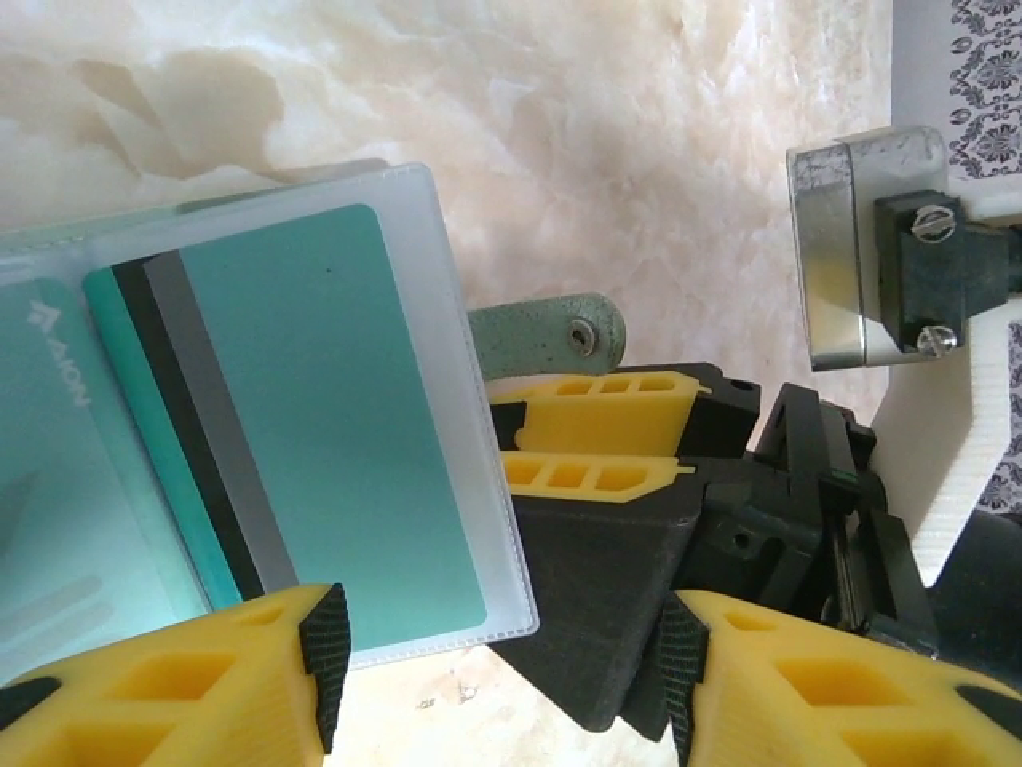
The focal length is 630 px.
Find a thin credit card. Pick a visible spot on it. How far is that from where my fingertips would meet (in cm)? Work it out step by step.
Where the fingertips would meet: pixel (505, 618), depth ≈ 9.4 cm
Thin credit card: pixel (261, 350), depth ≈ 10.9 cm
Ahead = object depth - fingertip depth = 10.9 - 9.4 = 1.5 cm
Right of the fingertips ≈ -4.2 cm
Down from the fingertips ≈ -4.1 cm
Straight-line distance = √(ahead² + right² + down²) = √(1.5² + (-4.2)² + (-4.1)²) = 6.1 cm
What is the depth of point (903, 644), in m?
0.09
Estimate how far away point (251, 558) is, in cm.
11.9
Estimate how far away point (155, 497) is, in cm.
11.6
